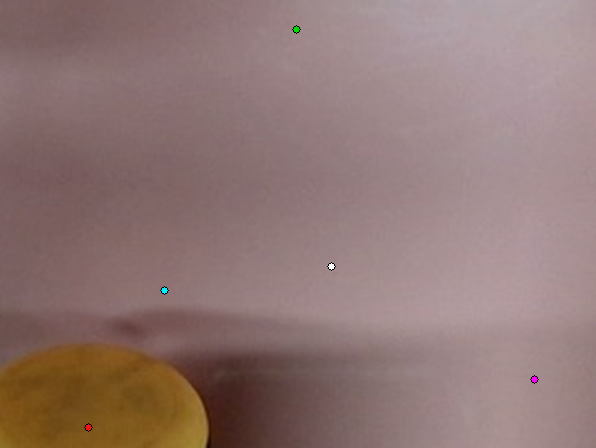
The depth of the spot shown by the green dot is 147 mm.
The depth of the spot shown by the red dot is 132 mm.
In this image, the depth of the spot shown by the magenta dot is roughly 179 mm.
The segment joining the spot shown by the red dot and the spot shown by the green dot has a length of 76 mm.
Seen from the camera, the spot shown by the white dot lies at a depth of 166 mm.
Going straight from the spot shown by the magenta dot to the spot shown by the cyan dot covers 75 mm.
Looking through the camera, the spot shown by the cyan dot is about 165 mm away.
